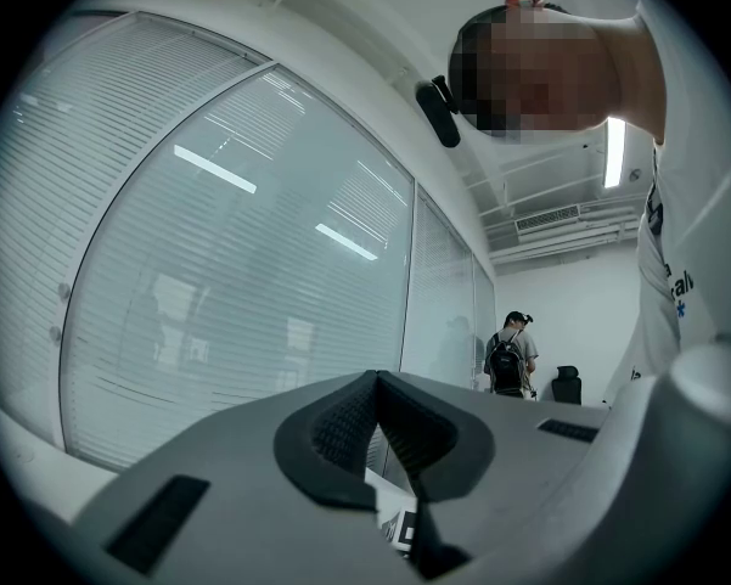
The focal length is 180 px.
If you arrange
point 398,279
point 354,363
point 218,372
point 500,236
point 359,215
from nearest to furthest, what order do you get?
point 218,372
point 354,363
point 359,215
point 398,279
point 500,236

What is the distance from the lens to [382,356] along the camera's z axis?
27.63 inches

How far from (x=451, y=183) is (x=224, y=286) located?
1.996m

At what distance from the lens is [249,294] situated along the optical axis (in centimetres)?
42.7

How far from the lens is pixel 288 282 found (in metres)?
0.498

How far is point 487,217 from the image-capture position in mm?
2186

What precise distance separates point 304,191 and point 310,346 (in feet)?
1.615

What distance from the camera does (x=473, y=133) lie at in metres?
1.259

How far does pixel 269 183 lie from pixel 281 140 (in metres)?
0.193

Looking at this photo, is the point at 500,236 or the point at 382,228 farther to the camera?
the point at 500,236

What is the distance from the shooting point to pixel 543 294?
1.853 m

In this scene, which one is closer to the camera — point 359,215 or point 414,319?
point 359,215

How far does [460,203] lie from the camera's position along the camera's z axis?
5.320 feet

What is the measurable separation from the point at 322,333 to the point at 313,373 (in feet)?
0.411

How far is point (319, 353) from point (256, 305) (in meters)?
0.230

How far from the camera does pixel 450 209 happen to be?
54.57 inches

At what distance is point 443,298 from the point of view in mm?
1080

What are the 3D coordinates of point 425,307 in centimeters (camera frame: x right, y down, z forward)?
(30.9, 7.8, 92.6)

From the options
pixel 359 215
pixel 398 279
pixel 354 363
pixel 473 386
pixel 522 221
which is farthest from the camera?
pixel 522 221

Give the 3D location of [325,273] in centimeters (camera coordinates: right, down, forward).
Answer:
(-12.9, -6.2, 57.8)

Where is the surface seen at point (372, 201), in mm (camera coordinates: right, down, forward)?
(30, -402, 753)

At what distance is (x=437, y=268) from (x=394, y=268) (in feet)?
1.364

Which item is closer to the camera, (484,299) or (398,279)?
(398,279)
